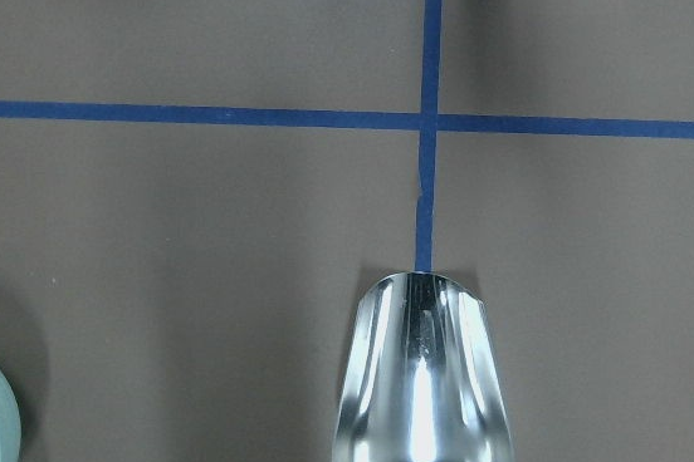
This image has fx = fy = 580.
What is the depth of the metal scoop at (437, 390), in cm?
33.4
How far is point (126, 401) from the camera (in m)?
0.350
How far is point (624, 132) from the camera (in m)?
0.345
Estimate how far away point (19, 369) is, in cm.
35.1
